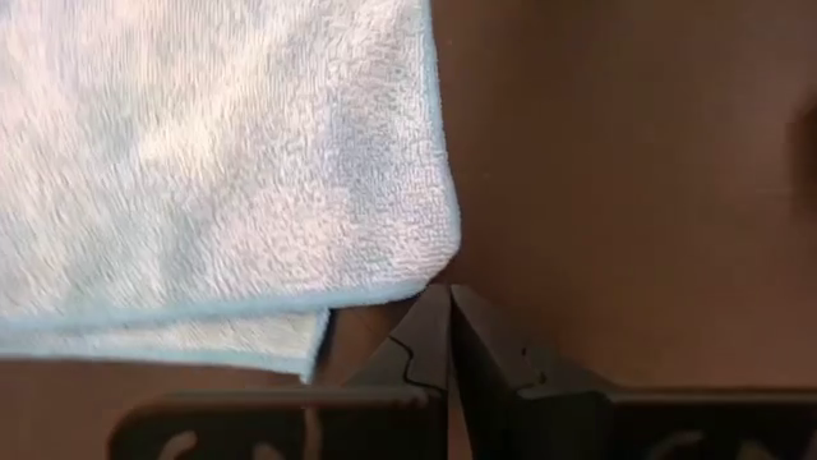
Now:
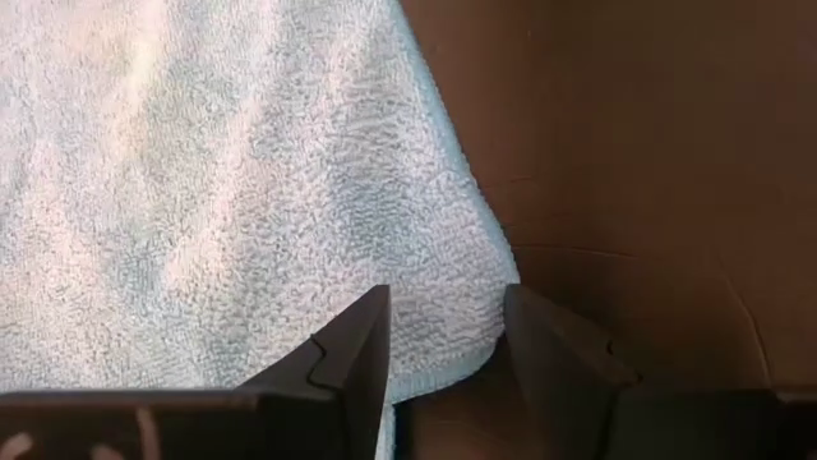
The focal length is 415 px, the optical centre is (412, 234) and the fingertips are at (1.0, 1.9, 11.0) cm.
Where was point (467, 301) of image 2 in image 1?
[415, 243]
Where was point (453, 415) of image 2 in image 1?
[365, 323]
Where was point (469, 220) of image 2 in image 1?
[434, 182]
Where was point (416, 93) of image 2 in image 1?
[421, 72]
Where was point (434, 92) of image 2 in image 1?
[435, 77]
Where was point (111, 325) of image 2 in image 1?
[72, 177]
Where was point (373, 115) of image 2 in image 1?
[381, 76]
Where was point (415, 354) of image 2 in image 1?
[363, 272]
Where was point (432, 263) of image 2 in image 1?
[395, 207]
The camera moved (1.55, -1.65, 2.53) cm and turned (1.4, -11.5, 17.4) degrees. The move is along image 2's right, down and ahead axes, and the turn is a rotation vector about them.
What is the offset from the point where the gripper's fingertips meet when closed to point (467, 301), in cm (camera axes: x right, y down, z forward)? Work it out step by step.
Same point in image 1: (415, 243)
Lens distortion: small
With the camera's turn undone = (415, 243) rotated by (-1.4, 11.5, -17.4) degrees = (502, 239)
Disparity in y = 239 - 301 = -62 px
Pixels from centre = 239 - 234 = 5 px
Depth = (focal length * move down - pixels from centre * move ahead) / disparity = (415 * (-1.65) - 5 * 2.53) / (-62) = (-684.75 - 12.65) / (-62) = -697.4 / (-62) = 11.2 cm
Right of the camera = (x - centre x) * depth / focal length = (467 - 412) * 11.2 / 415 = 1.5 cm
Down from the camera = (y - centre y) * depth / focal length = (301 - 234) * 11.2 / 415 = 1.8 cm
Offset = (right, down, depth) - fingertips = (1.5, 1.8, 11.2) - (1.0, 1.9, 11.0) = (0.5, -0.1, 0.2) cm
Is that point where the fingertips would close? yes
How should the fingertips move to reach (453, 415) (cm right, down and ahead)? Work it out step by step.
Same point in image 1: (365, 323)
Lens distortion: small
With the camera's turn undone = (365, 323) rotated by (-1.4, 11.5, -17.4) degrees = (478, 331)
Disparity in y = 331 - 415 = -84 px
Pixels from centre = 331 - 234 = 97 px
Depth = (focal length * move down - pixels from centre * move ahead) / disparity = (415 * (-1.65) - 97 * 2.53) / (-84) = (-684.75 - 245.41) / (-84) = -930.16 / (-84) = 11.1 cm
Right of the camera = (x - centre x) * depth / focal length = (453 - 412) * 11.1 / 415 = 1.1 cm
Down from the camera = (y - centre y) * depth / focal length = (415 - 234) * 11.1 / 415 = 4.8 cm
Offset = (right, down, depth) - fingertips = (1.1, 4.8, 11.1) - (1.0, 1.9, 11.0) = (0.1, 2.9, 0.1) cm
Is that point where the fingertips would close? no
